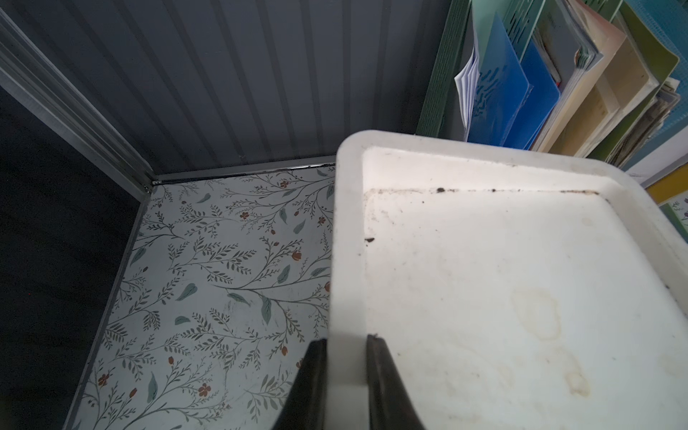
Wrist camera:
Operator: Range to the cabinet located at <346, 223>? Answer in metres. Just the number.
Robot: 0.107
Operator: How far does pixel <62, 18> lie from the point of view of this shot? Answer in metres. Just the number.
Robot: 0.309
Operator: What's the camera depth reading for pixel <354, 151>? Answer in metres. Just the number.
Robot: 0.129
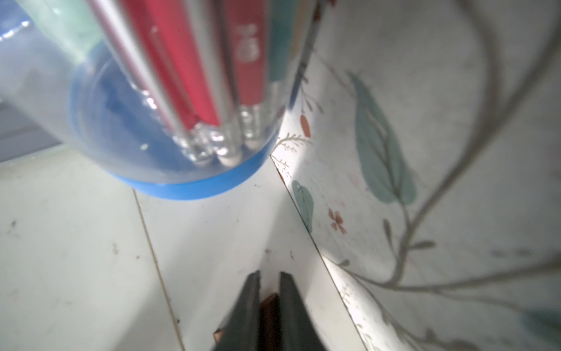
Operator: Range to the brown drawer handle located at <269, 303>? Answer in metres. Just the number.
Robot: 0.092
Operator: How far does pixel <92, 313> lie from the point of view of this shot? Answer in metres. Just the number.
Robot: 0.085
Operator: What's the camera depth reading for pixel <261, 296>? Answer in metres. Just the number.
Robot: 0.096
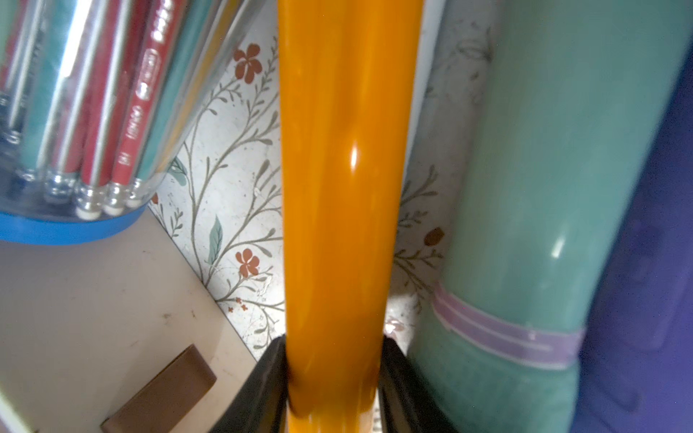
Operator: Range to the teal microphone located at <543, 188>? Answer in metres. Just the number.
Robot: 0.055
Operator: How far does the pen tub located at <75, 112> lie from the point of view of this shot? Answer in metres. Just the number.
Robot: 0.073
Operator: What's the camera depth reading for pixel <258, 221>? Answer in metres. Just the number.
Robot: 0.123
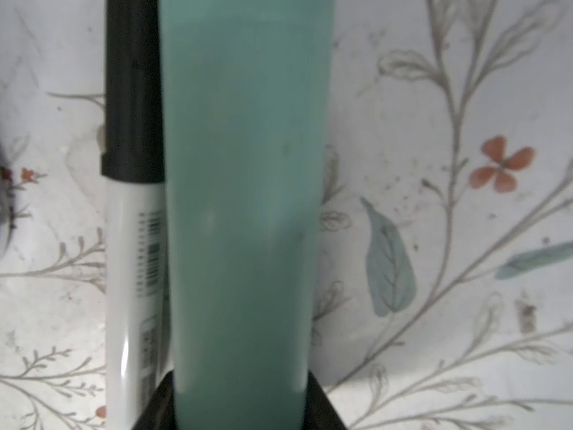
Operator: Range to pixel <336, 97>? Answer in metres. Just the number.
Robot: 0.076
Operator: How far does pixel <467, 207> lie from the point of view of this shot? Answer in metres. Just the number.
Robot: 0.086
Operator: What's the camera depth reading for pixel <9, 101>? Answer in metres. Just the number.
Robot: 0.069
